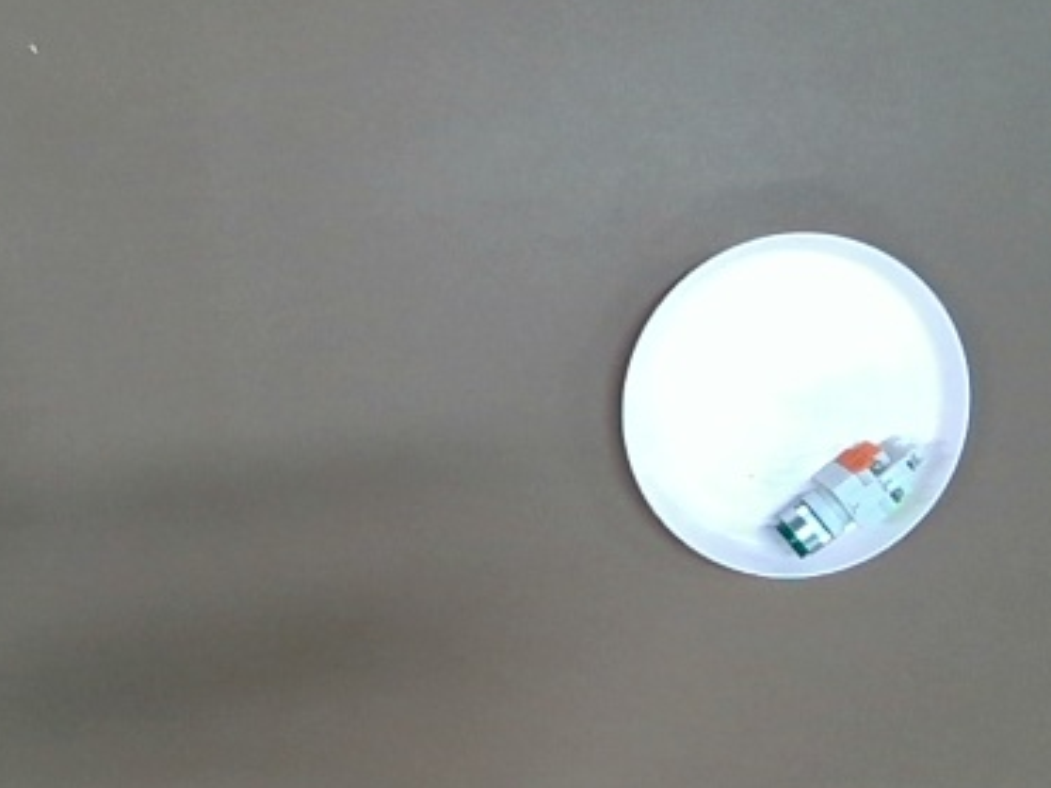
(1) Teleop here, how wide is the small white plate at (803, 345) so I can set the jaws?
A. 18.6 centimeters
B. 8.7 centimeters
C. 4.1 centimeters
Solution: A
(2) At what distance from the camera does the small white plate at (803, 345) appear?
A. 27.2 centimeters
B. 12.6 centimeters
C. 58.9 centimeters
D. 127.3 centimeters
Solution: C
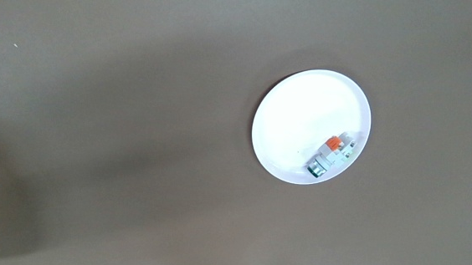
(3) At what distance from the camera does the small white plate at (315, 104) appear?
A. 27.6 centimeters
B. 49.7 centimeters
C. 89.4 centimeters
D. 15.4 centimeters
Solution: B
